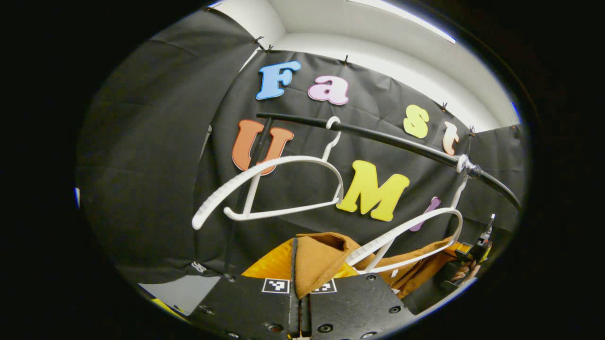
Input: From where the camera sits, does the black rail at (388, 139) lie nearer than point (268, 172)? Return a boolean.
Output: true
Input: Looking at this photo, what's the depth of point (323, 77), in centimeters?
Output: about 60.2 cm
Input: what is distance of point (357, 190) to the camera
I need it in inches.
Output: about 23.3 in
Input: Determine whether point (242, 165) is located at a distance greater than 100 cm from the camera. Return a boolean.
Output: false
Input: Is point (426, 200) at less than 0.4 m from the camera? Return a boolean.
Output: false
